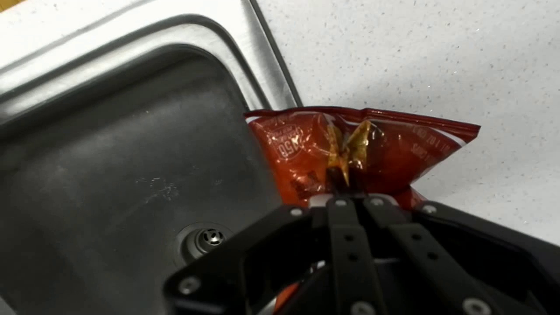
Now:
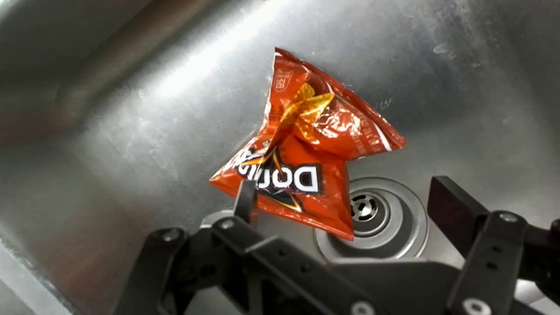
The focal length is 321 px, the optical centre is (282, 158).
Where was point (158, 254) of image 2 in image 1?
on the gripper
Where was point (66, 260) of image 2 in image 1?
out of view
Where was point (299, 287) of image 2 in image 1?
on the gripper
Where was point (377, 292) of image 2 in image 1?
on the gripper
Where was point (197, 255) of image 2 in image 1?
on the gripper
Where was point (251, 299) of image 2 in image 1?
on the gripper
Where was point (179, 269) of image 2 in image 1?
on the gripper
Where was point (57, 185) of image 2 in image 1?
out of view
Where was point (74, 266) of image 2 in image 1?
out of view
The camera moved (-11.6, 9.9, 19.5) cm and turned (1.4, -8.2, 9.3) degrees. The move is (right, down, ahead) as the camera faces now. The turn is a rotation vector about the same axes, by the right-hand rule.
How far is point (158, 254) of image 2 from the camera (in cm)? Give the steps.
Same point in image 1: it moves with the camera, so can't triangulate
Depth ≈ 9.9 cm
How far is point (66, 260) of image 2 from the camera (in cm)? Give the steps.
Same point in image 1: out of view, so can't triangulate
Depth ≈ 21.6 cm
